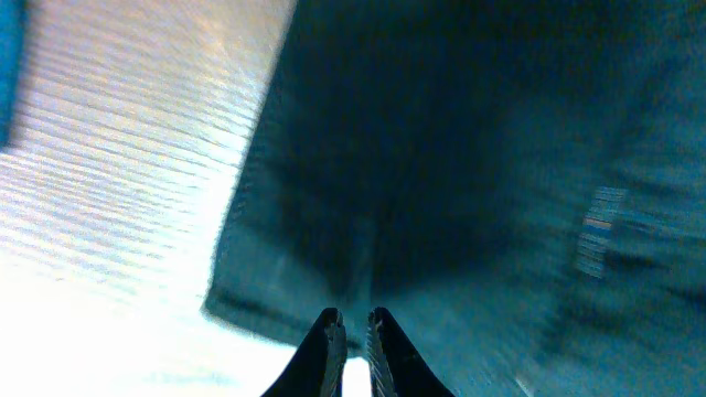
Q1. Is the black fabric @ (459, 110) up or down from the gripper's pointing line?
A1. up

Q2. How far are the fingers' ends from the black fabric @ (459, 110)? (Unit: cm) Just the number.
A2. 7.3

